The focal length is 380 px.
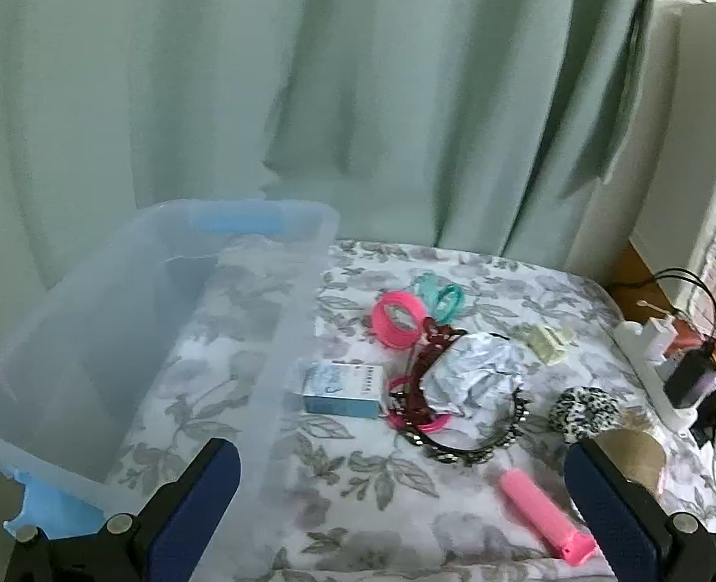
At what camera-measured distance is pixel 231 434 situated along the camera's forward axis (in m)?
0.320

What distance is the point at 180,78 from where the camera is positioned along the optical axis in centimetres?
39.5

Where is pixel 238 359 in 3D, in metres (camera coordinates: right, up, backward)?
(-0.131, -0.072, -0.400)

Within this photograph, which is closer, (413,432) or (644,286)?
(413,432)

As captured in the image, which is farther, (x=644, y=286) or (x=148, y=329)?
(x=644, y=286)

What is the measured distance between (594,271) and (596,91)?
12.68 inches

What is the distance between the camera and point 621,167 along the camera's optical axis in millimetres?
472

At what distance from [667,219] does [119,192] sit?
0.713m

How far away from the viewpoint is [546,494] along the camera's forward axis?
269 mm

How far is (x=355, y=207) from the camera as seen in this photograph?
1.894 feet

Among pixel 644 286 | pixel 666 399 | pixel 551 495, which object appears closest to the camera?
pixel 551 495

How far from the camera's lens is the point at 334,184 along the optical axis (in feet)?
1.837

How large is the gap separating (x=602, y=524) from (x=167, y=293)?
41.3cm

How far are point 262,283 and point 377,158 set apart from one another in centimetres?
24.8

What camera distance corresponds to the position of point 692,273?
354mm

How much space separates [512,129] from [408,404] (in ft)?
1.247

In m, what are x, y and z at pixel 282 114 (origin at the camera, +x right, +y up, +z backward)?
(-0.115, 0.260, -0.514)

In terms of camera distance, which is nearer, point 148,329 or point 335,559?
point 335,559

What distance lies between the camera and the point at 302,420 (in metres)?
0.338

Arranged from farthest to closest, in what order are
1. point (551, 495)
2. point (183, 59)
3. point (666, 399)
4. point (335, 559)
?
point (183, 59) > point (666, 399) > point (551, 495) > point (335, 559)

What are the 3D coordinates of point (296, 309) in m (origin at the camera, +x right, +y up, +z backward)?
(-0.036, -0.010, -0.218)

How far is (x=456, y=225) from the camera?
0.571 metres

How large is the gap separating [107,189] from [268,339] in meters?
0.256
